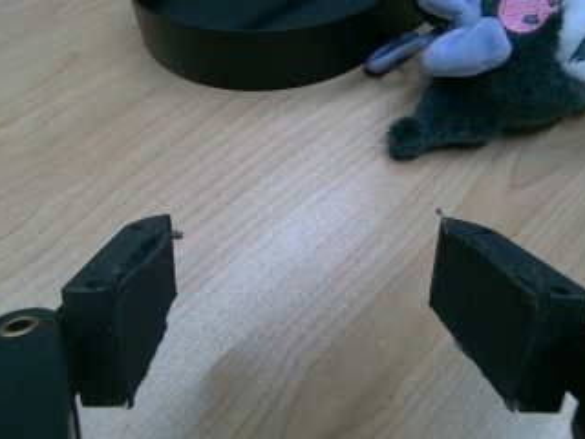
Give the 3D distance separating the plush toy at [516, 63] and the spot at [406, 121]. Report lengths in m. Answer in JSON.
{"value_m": 0.042}
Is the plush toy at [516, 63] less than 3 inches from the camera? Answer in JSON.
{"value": false}
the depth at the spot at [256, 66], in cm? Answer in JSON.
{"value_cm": 18.5}
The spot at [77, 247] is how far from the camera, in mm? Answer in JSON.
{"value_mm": 142}
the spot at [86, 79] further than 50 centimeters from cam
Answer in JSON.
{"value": false}
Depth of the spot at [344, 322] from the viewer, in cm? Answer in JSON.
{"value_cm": 12.7}
